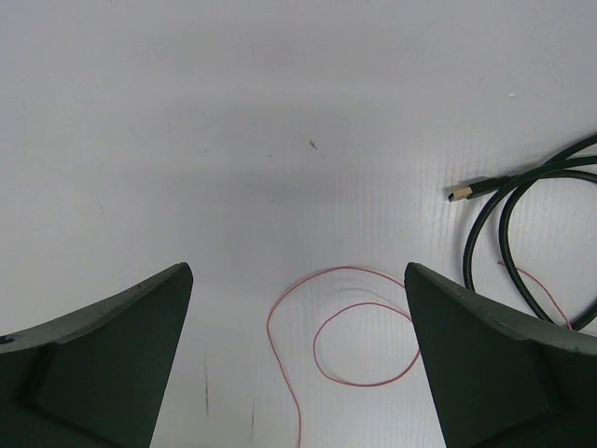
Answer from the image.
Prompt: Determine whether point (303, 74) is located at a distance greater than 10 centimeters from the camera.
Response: Yep

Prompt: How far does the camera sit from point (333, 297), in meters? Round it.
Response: Somewhere near 0.28 meters.

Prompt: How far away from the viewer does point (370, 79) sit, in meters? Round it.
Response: Its depth is about 0.25 meters.

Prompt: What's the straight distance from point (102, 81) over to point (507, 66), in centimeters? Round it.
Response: About 30 centimeters apart.

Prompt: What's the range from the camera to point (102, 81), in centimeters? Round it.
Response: Somewhere near 29 centimeters.

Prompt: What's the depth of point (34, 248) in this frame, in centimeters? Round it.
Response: It's about 32 centimeters away.

